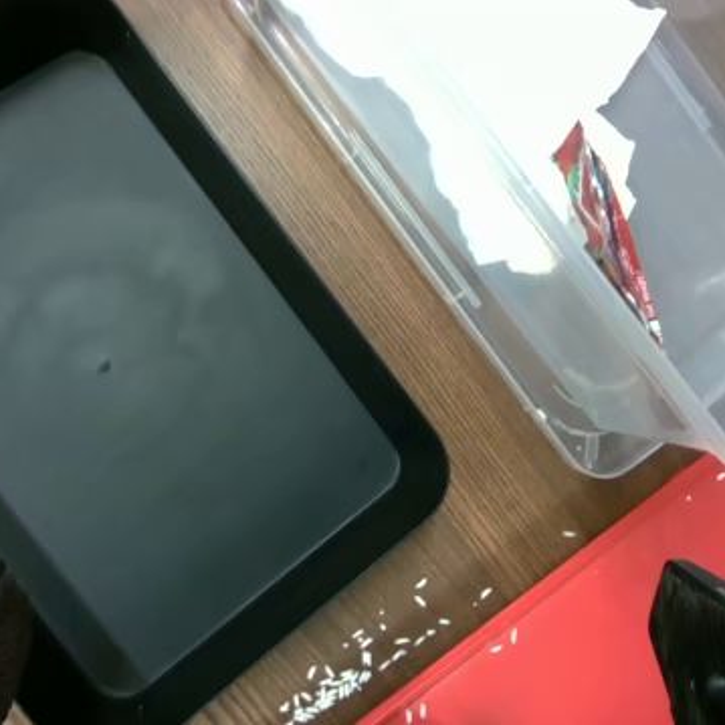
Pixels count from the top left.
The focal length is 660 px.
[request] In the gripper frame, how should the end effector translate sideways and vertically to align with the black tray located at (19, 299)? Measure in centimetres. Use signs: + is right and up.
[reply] [-14.0, -2.8]
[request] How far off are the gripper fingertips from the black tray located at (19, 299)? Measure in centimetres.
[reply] 24.3
